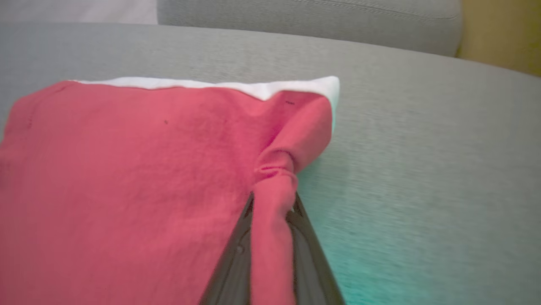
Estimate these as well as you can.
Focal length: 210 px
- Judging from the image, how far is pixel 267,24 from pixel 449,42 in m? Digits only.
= 0.302
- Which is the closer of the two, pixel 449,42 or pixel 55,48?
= pixel 55,48
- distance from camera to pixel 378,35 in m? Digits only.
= 0.328
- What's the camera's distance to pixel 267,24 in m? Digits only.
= 0.344
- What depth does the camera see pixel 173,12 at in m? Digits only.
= 0.359
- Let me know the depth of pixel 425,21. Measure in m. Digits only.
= 0.313
